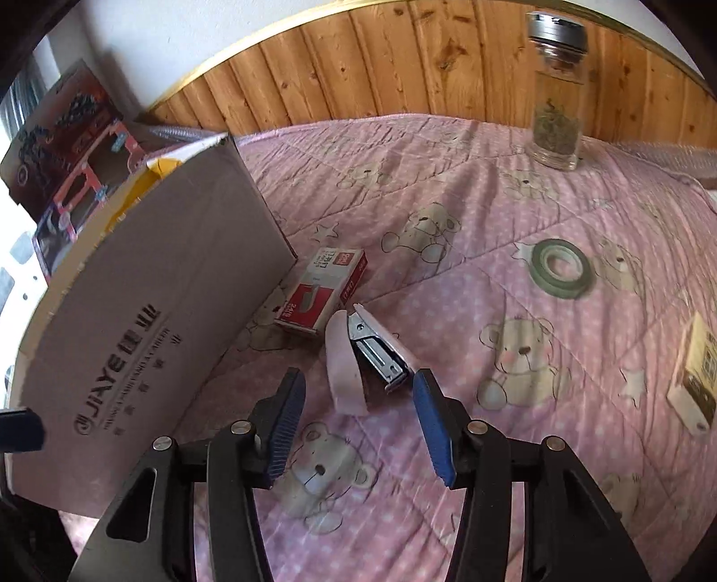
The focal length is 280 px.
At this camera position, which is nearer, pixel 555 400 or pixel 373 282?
pixel 555 400

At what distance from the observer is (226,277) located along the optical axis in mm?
169

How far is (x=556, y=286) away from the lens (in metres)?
0.151

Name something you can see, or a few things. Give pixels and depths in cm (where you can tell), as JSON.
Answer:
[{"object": "yellow packet", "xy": [697, 376]}, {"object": "white stapler", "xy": [345, 365], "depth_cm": 13.8}, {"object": "glass jar", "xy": [555, 107]}, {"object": "green tape roll", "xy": [562, 266], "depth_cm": 15.5}, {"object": "cardboard box", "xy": [148, 322], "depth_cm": 12.7}, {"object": "red staple box", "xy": [325, 289], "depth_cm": 17.8}]

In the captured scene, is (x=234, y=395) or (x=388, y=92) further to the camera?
(x=388, y=92)

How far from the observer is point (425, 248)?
19.7cm

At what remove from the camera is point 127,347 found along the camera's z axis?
118 millimetres

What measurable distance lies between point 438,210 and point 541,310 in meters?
0.117

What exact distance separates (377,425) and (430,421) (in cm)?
5.8

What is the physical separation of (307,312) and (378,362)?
0.059m

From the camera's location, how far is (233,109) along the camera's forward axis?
0.451 m

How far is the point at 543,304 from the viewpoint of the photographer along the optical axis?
15.0 centimetres

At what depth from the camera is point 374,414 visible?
142 mm

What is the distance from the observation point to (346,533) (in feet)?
0.347

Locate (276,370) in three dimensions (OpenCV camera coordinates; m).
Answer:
(-0.053, 0.044, 0.171)

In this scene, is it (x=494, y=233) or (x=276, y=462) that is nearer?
(x=276, y=462)

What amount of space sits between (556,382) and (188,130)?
0.824m

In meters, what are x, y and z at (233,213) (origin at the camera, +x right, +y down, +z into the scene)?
(-0.080, -0.057, 0.156)
